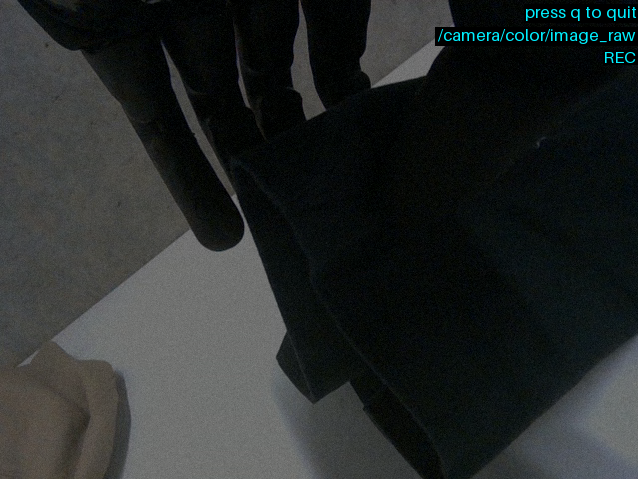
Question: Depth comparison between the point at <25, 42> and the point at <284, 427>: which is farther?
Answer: The point at <25, 42>

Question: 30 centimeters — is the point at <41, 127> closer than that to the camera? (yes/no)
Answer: No

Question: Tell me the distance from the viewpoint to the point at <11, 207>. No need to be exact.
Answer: 55 centimeters

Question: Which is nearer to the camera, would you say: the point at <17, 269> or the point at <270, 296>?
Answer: The point at <270, 296>

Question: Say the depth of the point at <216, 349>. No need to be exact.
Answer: 31 centimeters

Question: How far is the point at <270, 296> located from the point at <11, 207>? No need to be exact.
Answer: 46 centimeters

